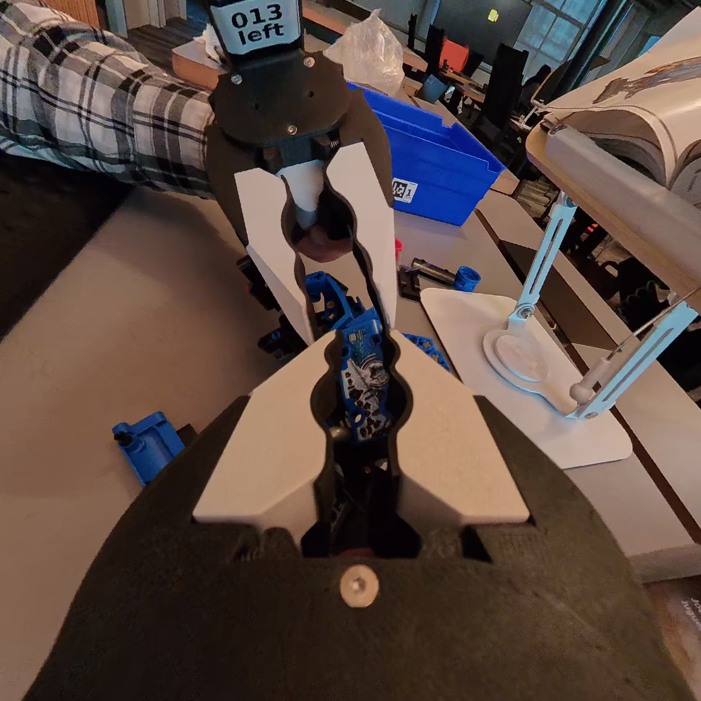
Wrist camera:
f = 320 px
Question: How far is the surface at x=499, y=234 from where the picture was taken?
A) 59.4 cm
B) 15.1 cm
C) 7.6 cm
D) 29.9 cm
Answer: A)

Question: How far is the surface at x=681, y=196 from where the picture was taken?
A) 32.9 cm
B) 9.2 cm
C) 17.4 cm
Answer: C)

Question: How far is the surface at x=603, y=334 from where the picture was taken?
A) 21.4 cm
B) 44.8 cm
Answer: B)

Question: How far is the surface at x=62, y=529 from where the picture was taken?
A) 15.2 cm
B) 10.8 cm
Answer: A)

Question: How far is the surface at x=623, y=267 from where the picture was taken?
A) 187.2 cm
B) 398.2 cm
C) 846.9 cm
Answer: A)

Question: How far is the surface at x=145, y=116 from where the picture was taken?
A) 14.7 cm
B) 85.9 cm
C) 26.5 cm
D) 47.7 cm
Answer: C)

